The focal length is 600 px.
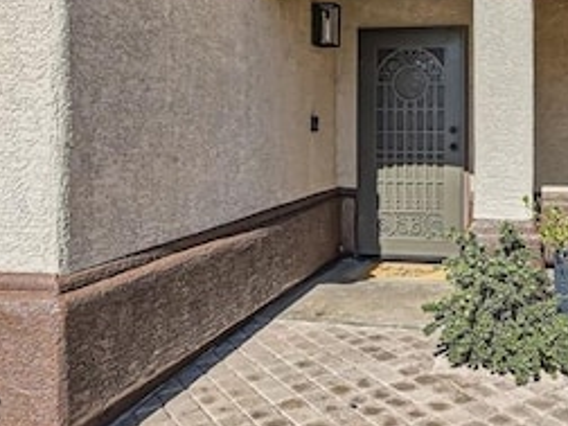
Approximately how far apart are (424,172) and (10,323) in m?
5.29

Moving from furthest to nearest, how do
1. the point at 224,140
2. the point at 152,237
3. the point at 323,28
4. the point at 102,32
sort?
the point at 323,28, the point at 224,140, the point at 152,237, the point at 102,32

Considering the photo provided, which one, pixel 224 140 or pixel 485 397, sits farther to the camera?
pixel 224 140

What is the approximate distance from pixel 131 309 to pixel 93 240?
22.4 inches

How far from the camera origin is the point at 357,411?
438 centimetres

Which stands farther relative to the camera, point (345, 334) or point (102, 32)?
point (345, 334)

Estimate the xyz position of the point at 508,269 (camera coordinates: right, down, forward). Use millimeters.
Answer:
(1954, 498, 5027)

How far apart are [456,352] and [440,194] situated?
11.0 ft

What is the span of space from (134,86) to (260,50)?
2.12 metres

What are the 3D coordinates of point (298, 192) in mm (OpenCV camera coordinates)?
(231, -273, 7407)

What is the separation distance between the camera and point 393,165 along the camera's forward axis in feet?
26.8

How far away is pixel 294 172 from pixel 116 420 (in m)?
3.41

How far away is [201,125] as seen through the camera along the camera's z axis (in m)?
5.38

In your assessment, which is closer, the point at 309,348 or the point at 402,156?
the point at 309,348

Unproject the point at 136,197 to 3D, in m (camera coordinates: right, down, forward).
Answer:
(-0.98, -0.15, 4.65)

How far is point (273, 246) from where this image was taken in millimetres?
6640

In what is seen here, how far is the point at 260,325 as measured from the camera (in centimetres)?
622

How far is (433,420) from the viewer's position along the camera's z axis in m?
4.15

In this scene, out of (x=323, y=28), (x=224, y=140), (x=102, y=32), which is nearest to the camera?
(x=102, y=32)

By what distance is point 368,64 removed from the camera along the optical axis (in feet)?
26.5

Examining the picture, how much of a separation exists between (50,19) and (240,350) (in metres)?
3.12

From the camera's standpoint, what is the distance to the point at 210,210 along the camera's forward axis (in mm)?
5634

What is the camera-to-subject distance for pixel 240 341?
5864 mm
